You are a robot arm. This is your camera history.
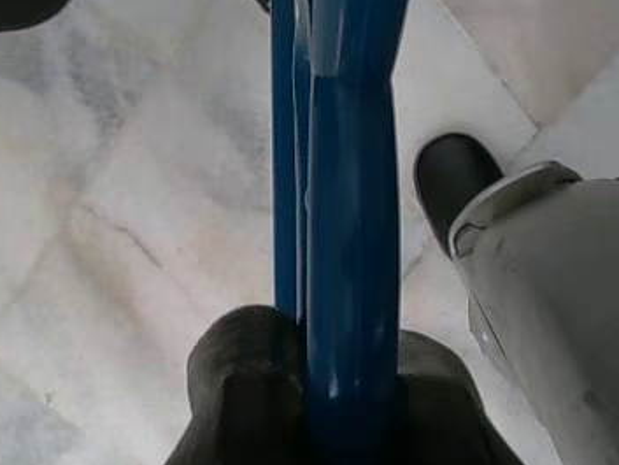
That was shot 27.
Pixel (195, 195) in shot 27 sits 65.1 centimeters from the camera.
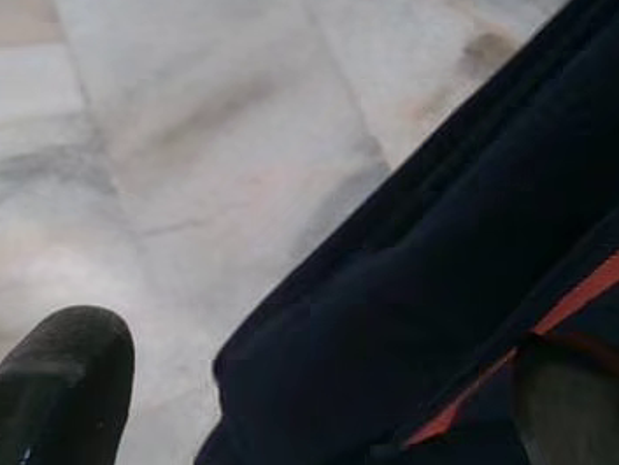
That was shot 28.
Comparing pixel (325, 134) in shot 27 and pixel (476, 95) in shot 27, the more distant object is pixel (476, 95) in shot 27.
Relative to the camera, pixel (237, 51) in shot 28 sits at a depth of 95.4 centimeters.
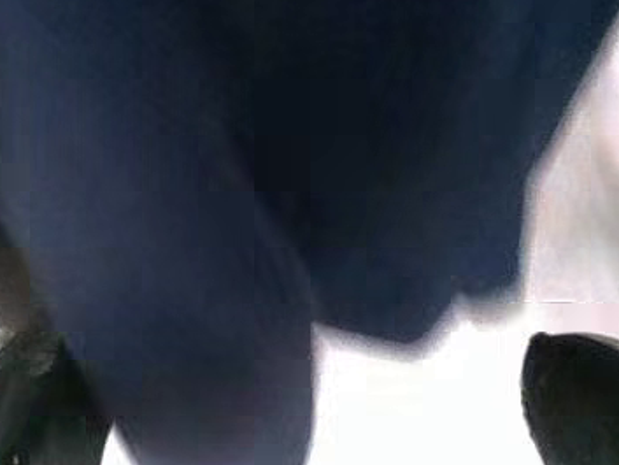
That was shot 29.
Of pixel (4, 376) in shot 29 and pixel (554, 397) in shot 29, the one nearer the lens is pixel (4, 376) in shot 29.
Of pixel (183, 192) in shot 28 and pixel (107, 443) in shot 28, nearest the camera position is pixel (107, 443) in shot 28.
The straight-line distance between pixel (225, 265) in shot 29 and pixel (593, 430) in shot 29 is 4.8 centimeters.
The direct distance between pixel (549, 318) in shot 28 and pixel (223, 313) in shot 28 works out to 69.7 centimeters.
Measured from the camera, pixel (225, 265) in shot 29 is 7.9 centimeters away.
